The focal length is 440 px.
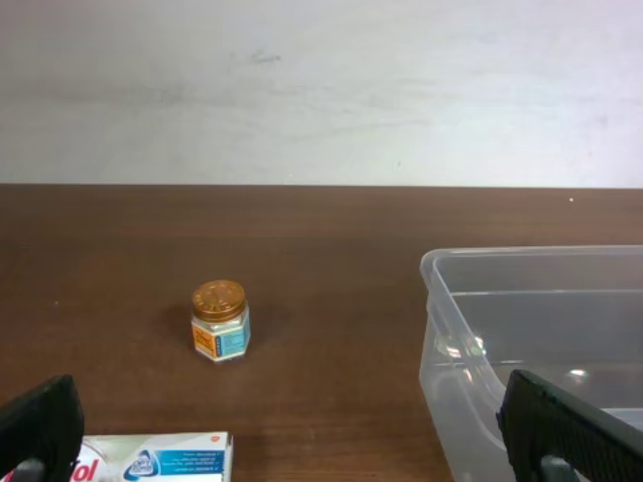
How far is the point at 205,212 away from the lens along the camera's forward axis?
553mm

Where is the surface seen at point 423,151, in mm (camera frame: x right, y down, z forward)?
(144, -126, 627)

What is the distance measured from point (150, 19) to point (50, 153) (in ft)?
0.786

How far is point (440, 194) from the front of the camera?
62.8cm

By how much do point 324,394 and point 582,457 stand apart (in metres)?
0.253

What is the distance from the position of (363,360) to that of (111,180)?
47.3cm

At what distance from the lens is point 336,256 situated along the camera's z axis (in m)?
0.472

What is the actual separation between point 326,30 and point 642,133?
1.527 feet

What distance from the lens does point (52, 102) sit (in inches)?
21.99

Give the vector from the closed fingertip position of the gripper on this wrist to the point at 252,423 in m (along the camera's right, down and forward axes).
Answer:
(-0.040, 0.088, 0.191)

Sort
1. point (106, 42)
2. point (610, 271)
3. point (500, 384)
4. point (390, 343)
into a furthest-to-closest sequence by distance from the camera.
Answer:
1. point (106, 42)
2. point (390, 343)
3. point (610, 271)
4. point (500, 384)

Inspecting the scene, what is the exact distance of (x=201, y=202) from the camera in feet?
1.893

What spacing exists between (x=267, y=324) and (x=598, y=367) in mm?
258

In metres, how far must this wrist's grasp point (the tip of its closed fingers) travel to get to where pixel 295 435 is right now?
0.207

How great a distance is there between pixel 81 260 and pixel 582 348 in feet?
1.540

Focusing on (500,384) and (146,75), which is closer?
(500,384)

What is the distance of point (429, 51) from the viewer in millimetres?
561

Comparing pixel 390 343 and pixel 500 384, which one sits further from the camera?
pixel 390 343

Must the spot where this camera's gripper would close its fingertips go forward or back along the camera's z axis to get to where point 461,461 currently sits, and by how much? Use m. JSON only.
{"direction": "forward", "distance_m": 0.157}

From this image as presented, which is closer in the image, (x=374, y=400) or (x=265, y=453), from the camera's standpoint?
(x=265, y=453)

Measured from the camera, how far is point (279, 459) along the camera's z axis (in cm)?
26.6

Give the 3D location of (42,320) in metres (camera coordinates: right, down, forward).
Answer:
(-0.243, 0.069, 0.362)

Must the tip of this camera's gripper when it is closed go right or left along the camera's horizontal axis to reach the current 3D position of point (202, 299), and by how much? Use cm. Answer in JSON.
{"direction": "left", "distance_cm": 8.3}

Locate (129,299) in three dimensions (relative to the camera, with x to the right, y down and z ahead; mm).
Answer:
(-179, 54, 393)

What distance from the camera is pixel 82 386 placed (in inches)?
11.96

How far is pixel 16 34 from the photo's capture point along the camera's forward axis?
1.693 ft

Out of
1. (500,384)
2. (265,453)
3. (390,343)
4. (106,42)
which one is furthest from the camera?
(106,42)
